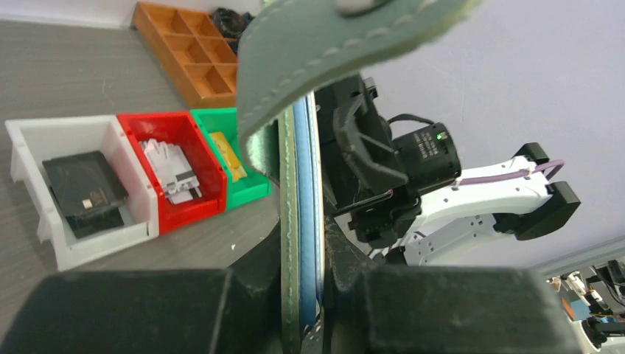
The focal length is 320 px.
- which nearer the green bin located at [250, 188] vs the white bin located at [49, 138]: white bin
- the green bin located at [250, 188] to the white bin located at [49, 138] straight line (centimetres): 29.8
